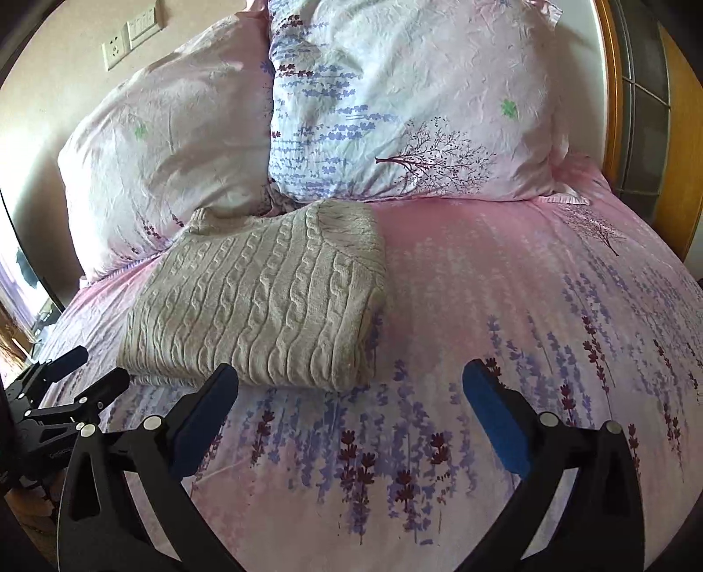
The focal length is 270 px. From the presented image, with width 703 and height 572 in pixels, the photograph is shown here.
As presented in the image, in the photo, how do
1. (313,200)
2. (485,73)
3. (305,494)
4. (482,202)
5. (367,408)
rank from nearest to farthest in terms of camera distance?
(305,494) → (367,408) → (485,73) → (482,202) → (313,200)

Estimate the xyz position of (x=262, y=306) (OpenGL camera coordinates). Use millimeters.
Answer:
(-56, -14, -165)

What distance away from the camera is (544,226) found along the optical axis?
0.249 metres

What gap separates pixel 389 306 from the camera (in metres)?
0.207

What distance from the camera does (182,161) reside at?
0.285 metres

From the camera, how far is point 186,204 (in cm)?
31.7

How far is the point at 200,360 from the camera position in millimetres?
140

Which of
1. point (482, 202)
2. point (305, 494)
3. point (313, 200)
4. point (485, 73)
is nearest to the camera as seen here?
point (305, 494)

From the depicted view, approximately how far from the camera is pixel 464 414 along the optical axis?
5.13 inches

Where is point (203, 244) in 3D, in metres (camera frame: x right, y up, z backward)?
(-0.149, 0.041, -0.242)

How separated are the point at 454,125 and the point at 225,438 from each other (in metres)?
0.354

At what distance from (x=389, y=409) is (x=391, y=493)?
0.050m

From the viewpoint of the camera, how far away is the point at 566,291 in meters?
0.176

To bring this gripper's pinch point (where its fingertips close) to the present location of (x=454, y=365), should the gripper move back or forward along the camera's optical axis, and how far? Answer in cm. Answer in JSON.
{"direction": "forward", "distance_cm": 2.7}

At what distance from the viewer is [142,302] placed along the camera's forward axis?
0.612ft

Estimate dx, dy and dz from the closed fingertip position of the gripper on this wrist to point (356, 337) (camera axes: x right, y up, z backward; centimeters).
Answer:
(0.1, 1.1, -0.2)

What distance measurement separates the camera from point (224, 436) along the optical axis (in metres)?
0.143

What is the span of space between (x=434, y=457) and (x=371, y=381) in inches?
2.43

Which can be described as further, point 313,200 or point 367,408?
point 313,200

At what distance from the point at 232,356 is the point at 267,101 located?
329mm

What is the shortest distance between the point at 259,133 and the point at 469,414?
38.3 cm

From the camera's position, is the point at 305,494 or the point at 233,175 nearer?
the point at 305,494

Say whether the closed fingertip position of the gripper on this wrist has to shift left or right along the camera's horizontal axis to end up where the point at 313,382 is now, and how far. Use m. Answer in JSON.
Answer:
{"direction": "left", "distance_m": 0.020}

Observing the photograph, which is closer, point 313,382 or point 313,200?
point 313,382

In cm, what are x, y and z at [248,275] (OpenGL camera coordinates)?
(-7.3, 0.7, -18.5)

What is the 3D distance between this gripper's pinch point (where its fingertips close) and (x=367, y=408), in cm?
4.0

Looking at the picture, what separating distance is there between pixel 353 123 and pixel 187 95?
235 mm
